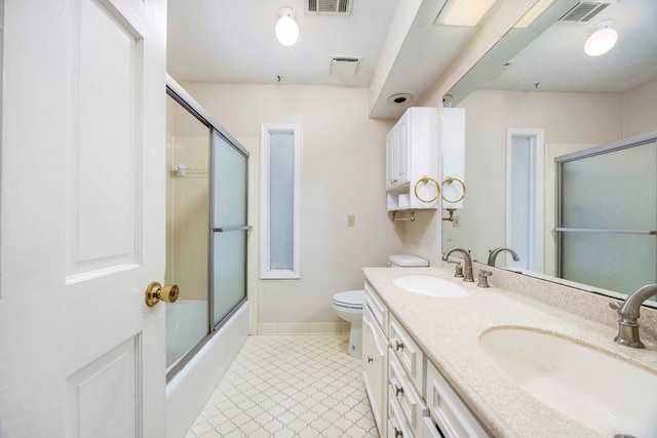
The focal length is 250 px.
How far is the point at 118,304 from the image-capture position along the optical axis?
0.55 m

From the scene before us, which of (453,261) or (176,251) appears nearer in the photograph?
(453,261)

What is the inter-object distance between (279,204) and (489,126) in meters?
1.80

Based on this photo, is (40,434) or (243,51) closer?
(40,434)

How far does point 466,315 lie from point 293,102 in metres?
2.26

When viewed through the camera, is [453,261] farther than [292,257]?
No

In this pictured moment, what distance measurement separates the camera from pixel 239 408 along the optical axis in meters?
1.45

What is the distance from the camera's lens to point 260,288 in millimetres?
2395

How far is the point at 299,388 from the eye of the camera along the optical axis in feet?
5.33

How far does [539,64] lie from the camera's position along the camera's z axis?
103 cm

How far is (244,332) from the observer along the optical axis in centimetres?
224

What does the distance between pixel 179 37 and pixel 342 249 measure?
6.85ft

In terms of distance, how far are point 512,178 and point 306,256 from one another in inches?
68.3

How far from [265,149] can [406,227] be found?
152cm

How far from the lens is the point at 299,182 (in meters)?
2.40

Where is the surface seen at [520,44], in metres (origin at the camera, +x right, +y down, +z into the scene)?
(0.82, -0.75, 1.08)

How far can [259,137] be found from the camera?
2402mm

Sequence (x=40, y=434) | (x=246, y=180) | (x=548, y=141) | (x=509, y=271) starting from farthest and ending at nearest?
(x=246, y=180) > (x=509, y=271) > (x=548, y=141) > (x=40, y=434)

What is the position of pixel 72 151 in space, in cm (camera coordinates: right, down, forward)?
(-47, -12, 46)

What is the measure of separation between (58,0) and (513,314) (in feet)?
4.45

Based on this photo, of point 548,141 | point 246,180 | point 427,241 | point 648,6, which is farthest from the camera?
point 246,180

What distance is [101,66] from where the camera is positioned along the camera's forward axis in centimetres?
52

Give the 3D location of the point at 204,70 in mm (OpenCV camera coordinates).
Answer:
(-1067, -1284, 2188)
